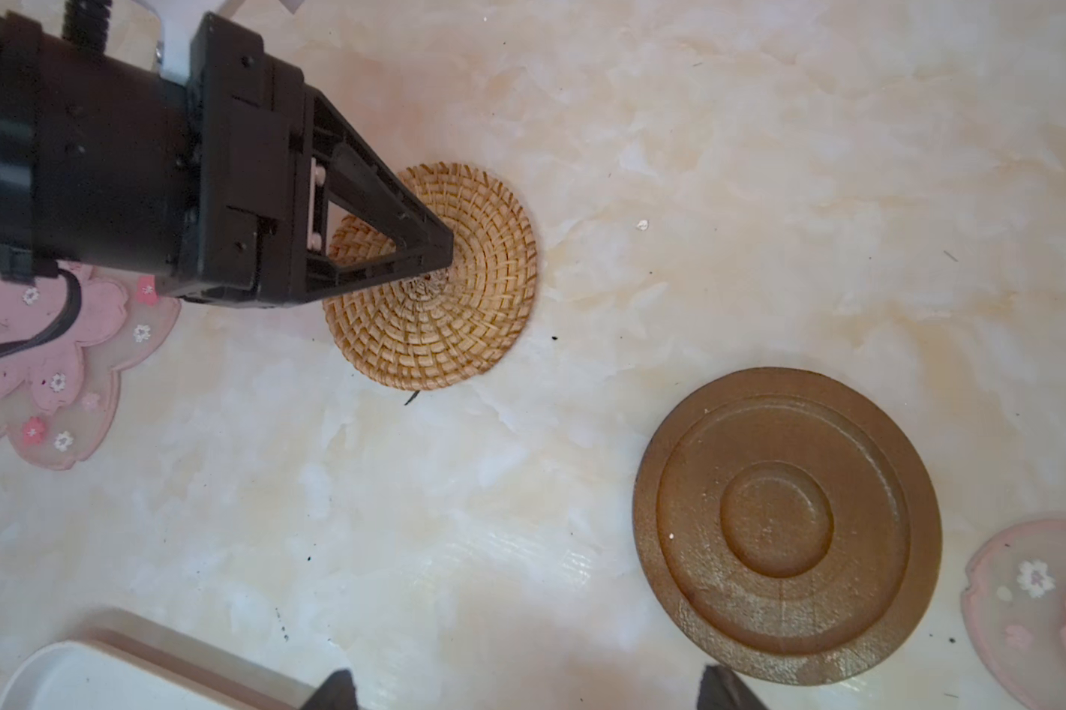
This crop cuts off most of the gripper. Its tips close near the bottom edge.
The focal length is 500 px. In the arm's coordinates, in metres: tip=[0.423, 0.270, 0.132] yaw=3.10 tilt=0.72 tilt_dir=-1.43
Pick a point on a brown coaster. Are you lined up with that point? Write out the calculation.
Brown coaster: pixel (788, 518)
Where the gripper would land if it went straight down: (567, 624)
Offset right in the picture ≈ 0.085 m
Offset up in the picture ≈ 0.040 m
Picture right, in the arm's axes = (cos(yaw), sin(yaw)) = (cos(3.10), sin(3.10)) = (-0.999, 0.042)
Picture up, in the arm's axes = (-sin(yaw), cos(yaw)) = (-0.042, -0.999)
Move = offset right * picture right + offset up * picture up = 0.085 * (-0.999, 0.042) + 0.040 * (-0.042, -0.999) = (-0.087, -0.036) m
Goal = tip + move = (0.423, 0.270) + (-0.087, -0.036) = (0.336, 0.234) m
Distance to move = sqrt((-0.087)^2 + (-0.036)^2) = 0.094 m
Lined up (within 0.02 m)? 0.094 >= 0.02, so no
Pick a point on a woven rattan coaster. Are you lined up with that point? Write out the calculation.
Woven rattan coaster: pixel (427, 331)
Where the gripper would land if it went straight down: (567, 624)
Offset right in the picture ≈ -0.063 m
Offset up in the picture ≈ 0.118 m
Picture right, in the arm's axes = (cos(yaw), sin(yaw)) = (cos(3.10), sin(3.10)) = (-0.999, 0.042)
Picture up, in the arm's axes = (-sin(yaw), cos(yaw)) = (-0.042, -0.999)
Move = offset right * picture right + offset up * picture up = -0.063 * (-0.999, 0.042) + 0.118 * (-0.042, -0.999) = (0.058, -0.121) m
Goal = tip + move = (0.423, 0.270) + (0.058, -0.121) = (0.481, 0.149) m
Distance to move = sqrt(0.058^2 + (-0.121)^2) = 0.134 m
Lined up (within 0.02 m)? 0.134 >= 0.02, so no
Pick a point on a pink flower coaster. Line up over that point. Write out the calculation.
Pink flower coaster: pixel (43, 396)
Where the gripper would land if it went straight down: (567, 624)
Offset right in the picture ≈ -0.276 m
Offset up in the picture ≈ 0.098 m
Picture right, in the arm's axes = (cos(yaw), sin(yaw)) = (cos(3.10), sin(3.10)) = (-0.999, 0.042)
Picture up, in the arm's axes = (-sin(yaw), cos(yaw)) = (-0.042, -0.999)
Move = offset right * picture right + offset up * picture up = -0.276 * (-0.999, 0.042) + 0.098 * (-0.042, -0.999) = (0.272, -0.109) m
Goal = tip + move = (0.423, 0.270) + (0.272, -0.109) = (0.695, 0.161) m
Distance to move = sqrt(0.272^2 + (-0.109)^2) = 0.293 m
Lined up before the move (within 0.02 m)? 0.293 >= 0.02, so no
